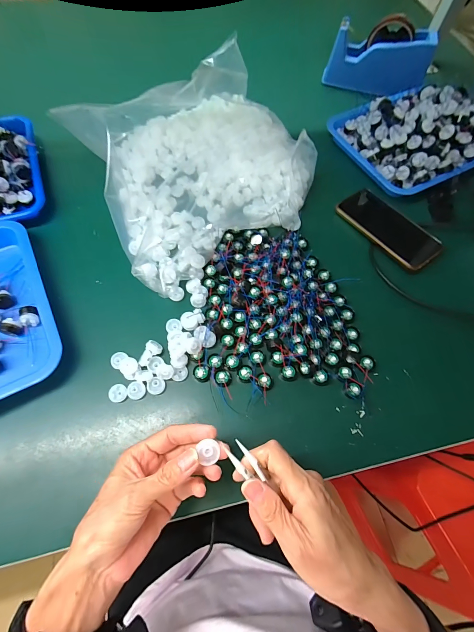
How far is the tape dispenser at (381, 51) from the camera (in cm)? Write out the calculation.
Endpoints: (330, 55), (434, 55)
True span ≈ 20.9 cm
Apparent span = 434 - 330 = 104 px
Focal length ≈ 290 px
Depth = focal length * true span / apparent span = 290 * 20.9 / 104 = 58.3 cm
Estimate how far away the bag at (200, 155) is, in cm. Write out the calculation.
Endpoints: (95, 104), (199, 307)
True span ≈ 35.5 cm
Apparent span = sqrt((199 - 95)^2 + (307 - 104)^2) = 228 px
Depth = focal length * true span / apparent span = 290 * 35.5 / 228 = 45.2 cm
